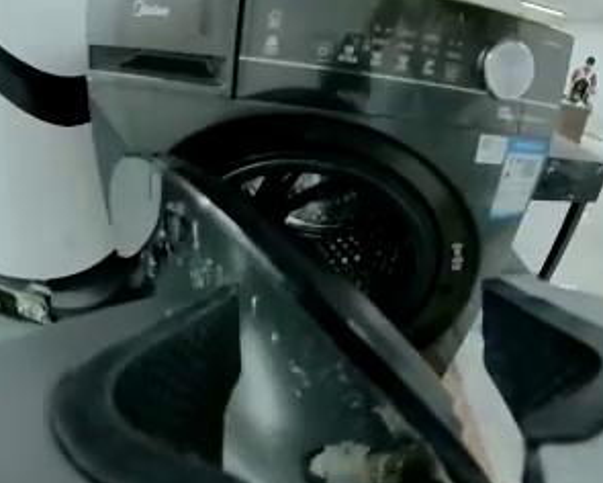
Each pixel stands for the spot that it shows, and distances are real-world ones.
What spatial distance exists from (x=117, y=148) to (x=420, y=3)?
402 millimetres

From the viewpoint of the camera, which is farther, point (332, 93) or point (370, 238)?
point (370, 238)

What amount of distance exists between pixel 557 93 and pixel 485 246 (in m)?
0.228

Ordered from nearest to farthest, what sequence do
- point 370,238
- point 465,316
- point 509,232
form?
point 509,232, point 465,316, point 370,238

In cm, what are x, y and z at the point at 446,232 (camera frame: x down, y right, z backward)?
(-0.5, 19.2, -39.1)

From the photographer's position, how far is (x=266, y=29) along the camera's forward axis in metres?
0.256

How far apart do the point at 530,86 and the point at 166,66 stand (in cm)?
41.7

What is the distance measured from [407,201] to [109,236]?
0.715m

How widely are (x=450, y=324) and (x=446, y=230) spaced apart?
203 millimetres

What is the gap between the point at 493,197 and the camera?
340mm

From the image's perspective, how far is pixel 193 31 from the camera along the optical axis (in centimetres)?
26.5

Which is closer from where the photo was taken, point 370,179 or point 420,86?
point 420,86

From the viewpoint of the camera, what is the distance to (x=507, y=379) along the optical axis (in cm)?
9.2

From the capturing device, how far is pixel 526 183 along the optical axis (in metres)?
0.329

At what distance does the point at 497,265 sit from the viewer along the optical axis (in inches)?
16.35

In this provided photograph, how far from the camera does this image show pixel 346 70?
10.61 inches

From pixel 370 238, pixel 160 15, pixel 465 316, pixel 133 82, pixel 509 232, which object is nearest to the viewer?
pixel 160 15

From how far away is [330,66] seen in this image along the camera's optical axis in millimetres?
269

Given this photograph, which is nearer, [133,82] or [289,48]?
[289,48]

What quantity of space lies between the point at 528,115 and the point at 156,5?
1.451 feet

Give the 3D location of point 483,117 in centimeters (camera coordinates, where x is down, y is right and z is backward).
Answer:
(-12.8, 20.0, -28.2)

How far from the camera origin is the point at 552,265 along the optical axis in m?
0.990

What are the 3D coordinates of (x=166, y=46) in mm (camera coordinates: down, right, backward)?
(-193, -153, -278)
